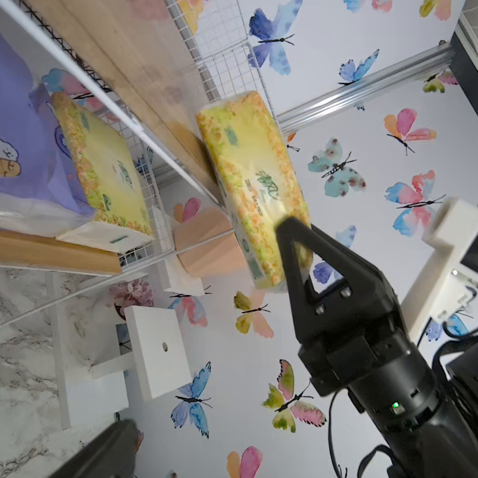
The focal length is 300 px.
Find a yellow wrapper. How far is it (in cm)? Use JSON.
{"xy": [263, 198], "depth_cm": 20.2}
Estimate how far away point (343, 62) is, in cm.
66.4
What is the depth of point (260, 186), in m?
0.201
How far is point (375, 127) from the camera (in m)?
0.735
